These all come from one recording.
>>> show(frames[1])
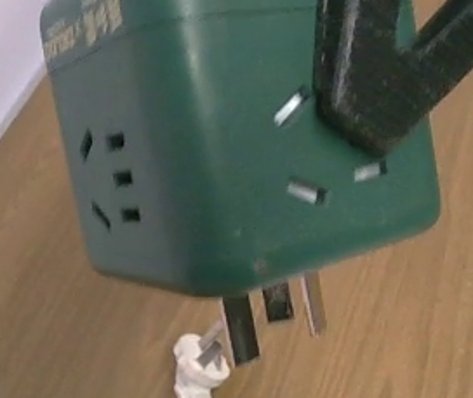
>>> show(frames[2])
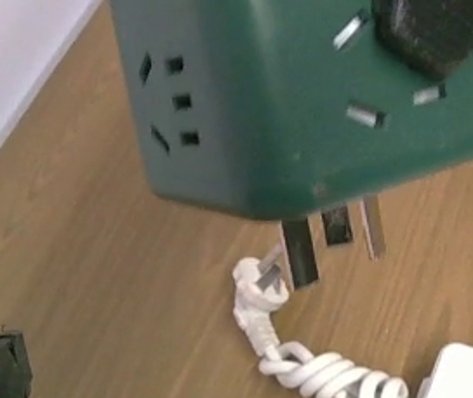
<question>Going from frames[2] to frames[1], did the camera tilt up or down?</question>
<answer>Up.</answer>
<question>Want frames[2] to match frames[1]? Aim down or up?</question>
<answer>Up.</answer>
